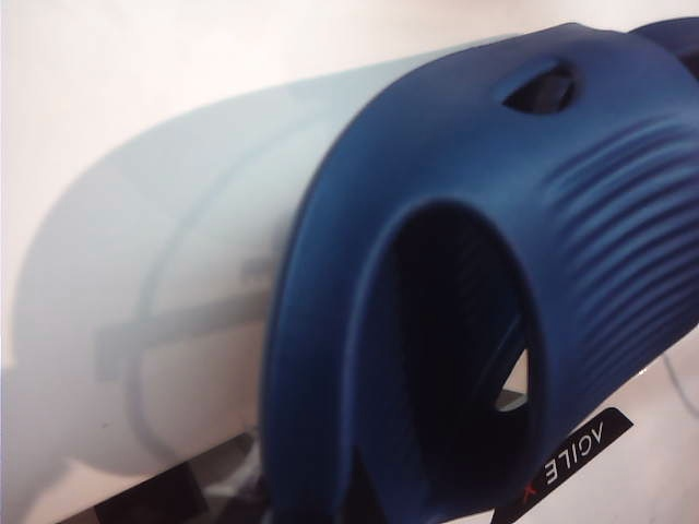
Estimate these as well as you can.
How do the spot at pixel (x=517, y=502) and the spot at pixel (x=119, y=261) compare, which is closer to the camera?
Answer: The spot at pixel (x=119, y=261).
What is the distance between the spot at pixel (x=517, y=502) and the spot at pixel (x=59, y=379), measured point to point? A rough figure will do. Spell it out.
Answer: Two hundred forty-nine millimetres.
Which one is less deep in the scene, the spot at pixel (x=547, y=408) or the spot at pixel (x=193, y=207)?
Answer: The spot at pixel (x=547, y=408).
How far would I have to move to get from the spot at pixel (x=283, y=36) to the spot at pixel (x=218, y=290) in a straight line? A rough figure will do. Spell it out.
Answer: One hundred three millimetres.
